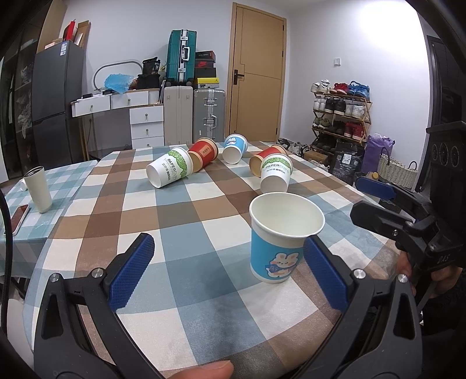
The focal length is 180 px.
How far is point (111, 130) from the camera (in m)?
1.759
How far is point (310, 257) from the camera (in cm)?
9.8
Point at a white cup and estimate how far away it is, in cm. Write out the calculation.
Location: (174, 165)
Edge pixels: (163, 154), (175, 180)
Size in pixels = √((175 − 163)² + (180 − 154)²) = 29 px
Actual size ≈ 6.1 cm
Distance from the camera = focal length × actual size / size in pixels = 180 × 6.1 / 29 = 37.9 cm
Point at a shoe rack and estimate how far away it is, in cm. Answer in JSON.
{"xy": [366, 121], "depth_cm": 133.9}
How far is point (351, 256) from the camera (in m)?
0.202
